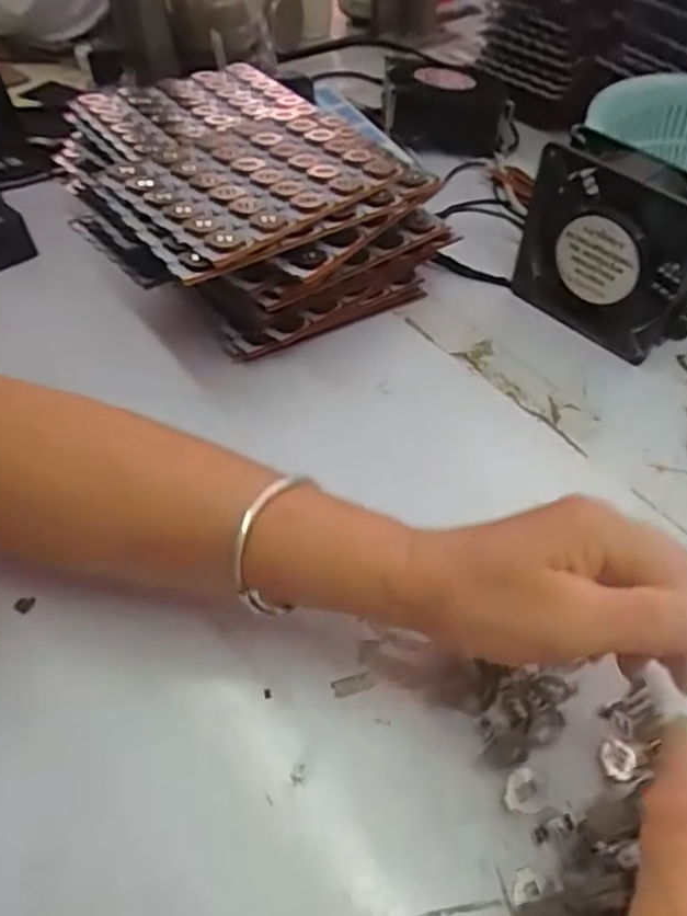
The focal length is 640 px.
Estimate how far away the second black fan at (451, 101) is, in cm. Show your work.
Opposite edges: (382, 106), (504, 106)
Actual size ≈ 12.5 cm
Apparent size = 504 - 382 = 122 px
Depth = focal length × actual size / apparent size = 640 × 12.5 / 122 = 65.6 cm
